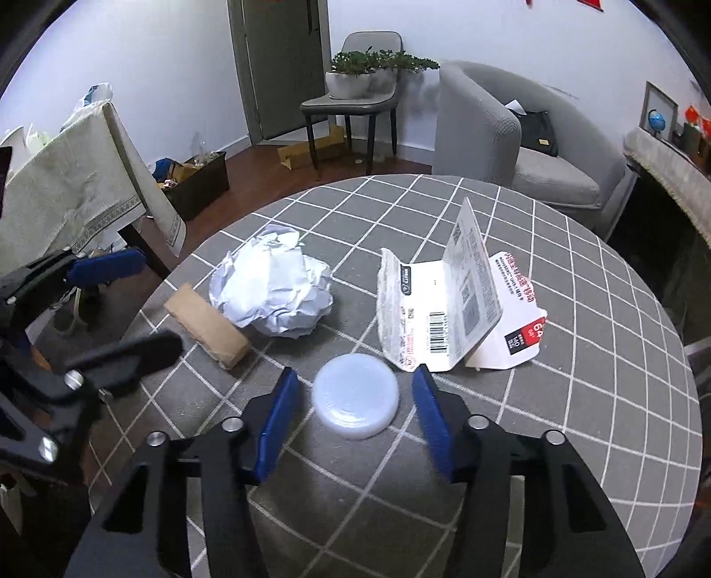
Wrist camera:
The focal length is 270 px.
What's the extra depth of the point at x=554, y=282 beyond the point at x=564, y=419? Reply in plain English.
It's 5.9cm farther away.

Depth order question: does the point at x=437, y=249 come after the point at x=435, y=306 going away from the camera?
yep

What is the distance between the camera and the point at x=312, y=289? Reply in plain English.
12.3cm.

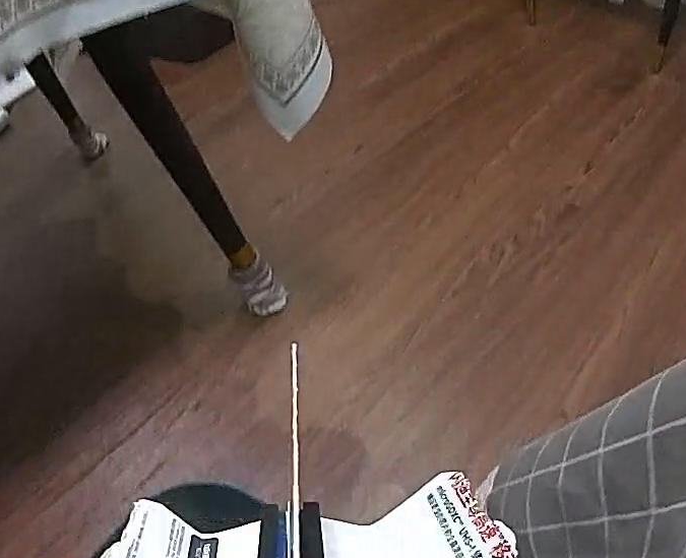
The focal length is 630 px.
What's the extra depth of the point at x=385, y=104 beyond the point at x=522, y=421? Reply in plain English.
It's 42.2cm farther away.

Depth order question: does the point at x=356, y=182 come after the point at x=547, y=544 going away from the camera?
yep

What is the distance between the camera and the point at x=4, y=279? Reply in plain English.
87.4cm.

